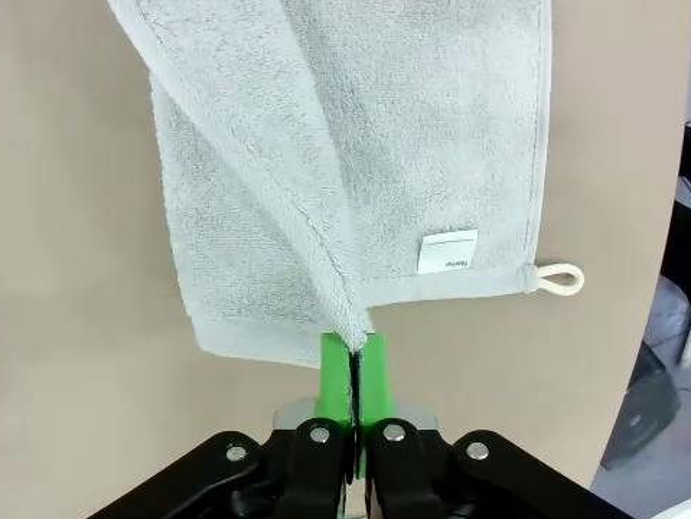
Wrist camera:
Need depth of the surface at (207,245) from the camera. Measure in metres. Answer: 0.21 m
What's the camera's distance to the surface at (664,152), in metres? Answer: 0.29 m
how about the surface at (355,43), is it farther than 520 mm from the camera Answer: no
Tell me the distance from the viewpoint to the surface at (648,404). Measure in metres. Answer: 1.08 m
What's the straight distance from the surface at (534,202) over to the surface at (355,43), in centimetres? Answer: 13 cm
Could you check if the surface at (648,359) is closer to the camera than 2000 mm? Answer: yes
